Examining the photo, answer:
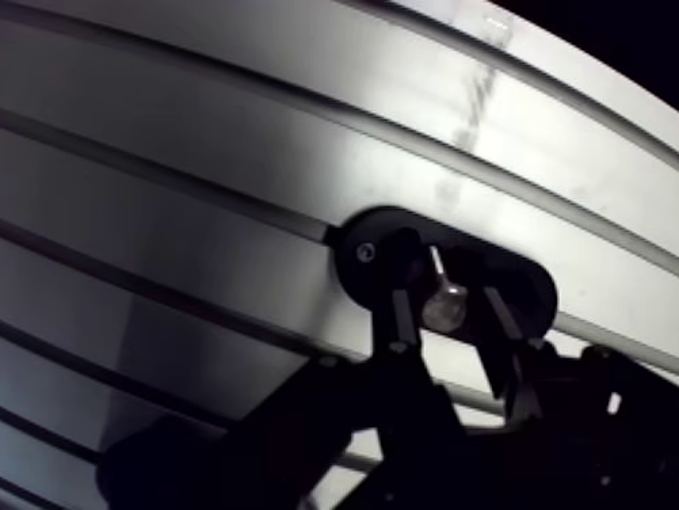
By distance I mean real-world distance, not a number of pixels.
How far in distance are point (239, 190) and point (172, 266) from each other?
0.145 feet

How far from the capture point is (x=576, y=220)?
0.231m

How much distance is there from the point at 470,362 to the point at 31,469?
0.242 metres

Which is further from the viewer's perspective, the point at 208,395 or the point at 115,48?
the point at 208,395

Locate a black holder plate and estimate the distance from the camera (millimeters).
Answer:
[365,258], 213 millimeters

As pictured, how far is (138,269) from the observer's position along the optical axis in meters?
0.218

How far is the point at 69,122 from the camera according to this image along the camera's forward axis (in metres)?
0.205

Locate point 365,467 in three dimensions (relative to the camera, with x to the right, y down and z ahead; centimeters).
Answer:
(1.2, 10.6, 24.5)

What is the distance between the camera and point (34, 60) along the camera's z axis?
0.199 meters

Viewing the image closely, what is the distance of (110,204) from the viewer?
213mm

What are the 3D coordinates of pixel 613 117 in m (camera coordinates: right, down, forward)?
(0.133, -0.068, 0.223)

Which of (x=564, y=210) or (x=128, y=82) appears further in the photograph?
(x=564, y=210)

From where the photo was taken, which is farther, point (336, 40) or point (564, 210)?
point (564, 210)

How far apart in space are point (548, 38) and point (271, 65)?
0.412ft

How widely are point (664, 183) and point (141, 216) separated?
25.1 centimetres

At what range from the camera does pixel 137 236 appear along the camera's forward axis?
0.216 metres

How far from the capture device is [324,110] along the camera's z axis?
216 mm

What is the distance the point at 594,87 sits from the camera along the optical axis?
0.707 feet
